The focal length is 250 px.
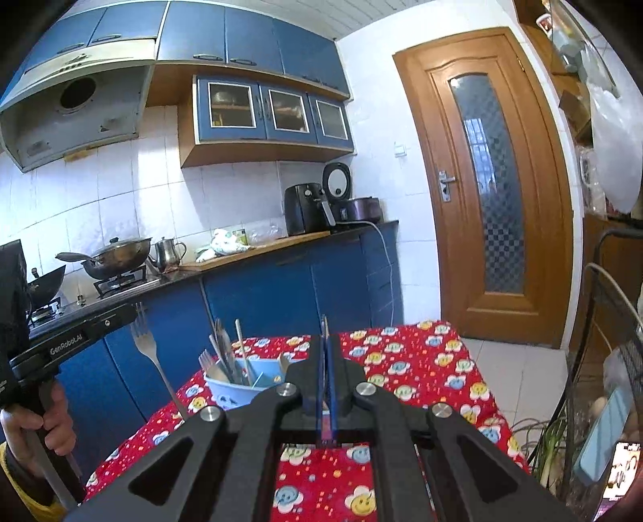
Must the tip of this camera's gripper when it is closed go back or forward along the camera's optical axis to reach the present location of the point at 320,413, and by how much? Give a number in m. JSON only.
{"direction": "back", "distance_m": 0.055}

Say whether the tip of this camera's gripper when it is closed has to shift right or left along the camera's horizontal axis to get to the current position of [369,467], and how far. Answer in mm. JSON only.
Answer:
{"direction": "right", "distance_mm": 54}

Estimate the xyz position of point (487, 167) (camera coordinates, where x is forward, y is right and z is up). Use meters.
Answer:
(1.013, 0.896, 0.605)

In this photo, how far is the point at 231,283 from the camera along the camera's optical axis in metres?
0.811

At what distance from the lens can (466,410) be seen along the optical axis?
0.896 ft

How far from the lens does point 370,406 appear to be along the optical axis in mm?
71

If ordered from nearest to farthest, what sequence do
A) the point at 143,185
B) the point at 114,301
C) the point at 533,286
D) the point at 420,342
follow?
the point at 420,342, the point at 114,301, the point at 143,185, the point at 533,286

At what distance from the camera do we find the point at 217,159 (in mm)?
1127

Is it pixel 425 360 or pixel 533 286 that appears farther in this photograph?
pixel 533 286

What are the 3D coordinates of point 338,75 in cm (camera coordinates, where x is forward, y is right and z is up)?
(130.9, 11.6, 145.1)

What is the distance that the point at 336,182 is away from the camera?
1585 millimetres

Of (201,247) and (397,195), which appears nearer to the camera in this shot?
(201,247)

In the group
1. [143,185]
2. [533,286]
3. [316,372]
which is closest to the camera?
[316,372]

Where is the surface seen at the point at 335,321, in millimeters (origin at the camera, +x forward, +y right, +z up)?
(1195, 64, -208)

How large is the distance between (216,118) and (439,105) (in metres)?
1.209

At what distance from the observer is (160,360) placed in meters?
0.631

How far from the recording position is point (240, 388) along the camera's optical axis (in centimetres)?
26.4

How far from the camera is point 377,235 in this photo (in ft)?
4.612

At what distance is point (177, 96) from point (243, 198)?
76.4 centimetres

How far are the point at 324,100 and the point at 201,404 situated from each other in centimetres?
174.2

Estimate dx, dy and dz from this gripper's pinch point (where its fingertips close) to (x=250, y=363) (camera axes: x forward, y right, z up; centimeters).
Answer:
(20.1, -10.4, -8.5)

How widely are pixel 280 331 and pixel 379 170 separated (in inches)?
47.71

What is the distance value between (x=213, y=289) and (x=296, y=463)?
2.115 feet

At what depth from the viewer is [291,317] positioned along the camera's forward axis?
1.003 metres

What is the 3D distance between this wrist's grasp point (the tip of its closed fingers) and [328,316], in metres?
1.043

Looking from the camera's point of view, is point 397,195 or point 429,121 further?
point 397,195

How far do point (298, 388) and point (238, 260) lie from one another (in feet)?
2.621
